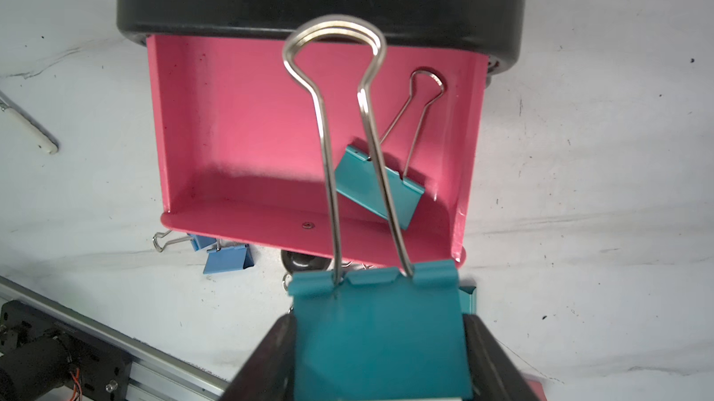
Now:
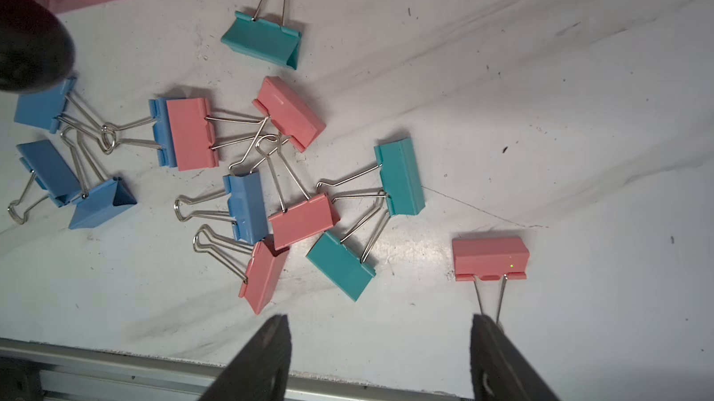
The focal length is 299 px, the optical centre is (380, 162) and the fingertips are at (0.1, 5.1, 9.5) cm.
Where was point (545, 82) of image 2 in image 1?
[584, 280]
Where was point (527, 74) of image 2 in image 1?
[572, 270]
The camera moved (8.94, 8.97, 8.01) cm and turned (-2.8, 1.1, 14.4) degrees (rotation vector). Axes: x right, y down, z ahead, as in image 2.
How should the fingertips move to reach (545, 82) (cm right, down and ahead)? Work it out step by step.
Match in image 1: (584, 280)
Lens distortion: small, but non-square pixels can throw off triangulation
Depth ~ 20.3 cm
Right of the camera ~ 11.3 cm
Down from the camera ~ -5.1 cm
Offset = (right, down, depth) - fingertips = (11.3, -5.1, 20.3) - (0.1, 5.1, 9.5) = (11.2, -10.2, 10.8) cm
Between the fingers? no
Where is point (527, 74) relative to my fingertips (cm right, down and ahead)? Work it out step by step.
Match in image 1: (572, 270)
Lens distortion: small, but non-square pixels can throw off triangulation
Depth ~ 20.4 cm
Right of the camera ~ 10.1 cm
Down from the camera ~ -5.6 cm
Offset = (right, down, depth) - fingertips = (10.1, -5.6, 20.4) - (0.1, 5.1, 9.5) = (10.0, -10.7, 10.9) cm
Between the fingers? no
